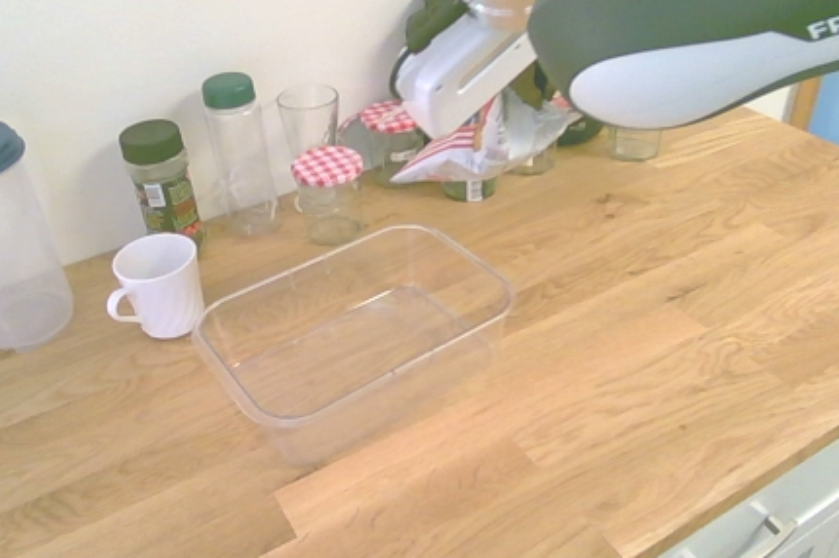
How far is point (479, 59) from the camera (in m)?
0.48
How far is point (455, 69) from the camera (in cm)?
47.3
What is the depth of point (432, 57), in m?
0.47
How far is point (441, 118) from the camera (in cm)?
51.0
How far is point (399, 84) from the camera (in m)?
0.47
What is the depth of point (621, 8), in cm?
29.4
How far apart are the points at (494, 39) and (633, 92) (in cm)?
17.8
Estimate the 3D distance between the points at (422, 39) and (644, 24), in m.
0.19
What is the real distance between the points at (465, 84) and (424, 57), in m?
0.04
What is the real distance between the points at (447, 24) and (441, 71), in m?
0.03
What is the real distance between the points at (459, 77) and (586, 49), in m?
0.19
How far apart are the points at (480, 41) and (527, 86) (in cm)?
11.6
